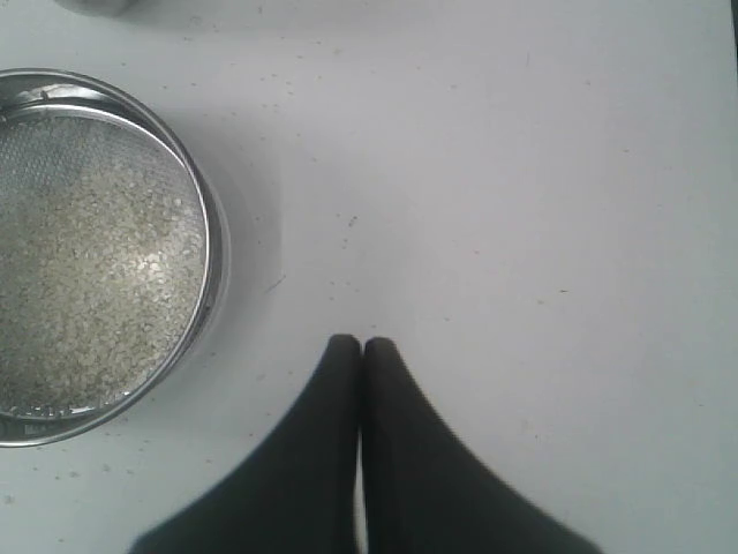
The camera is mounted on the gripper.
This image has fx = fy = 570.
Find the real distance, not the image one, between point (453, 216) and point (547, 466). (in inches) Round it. Just about 7 inches.
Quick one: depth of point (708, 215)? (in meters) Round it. Its depth is about 0.38 meters.
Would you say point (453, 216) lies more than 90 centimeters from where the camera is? no
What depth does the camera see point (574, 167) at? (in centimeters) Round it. That's 39 centimeters.
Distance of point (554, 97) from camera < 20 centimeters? no
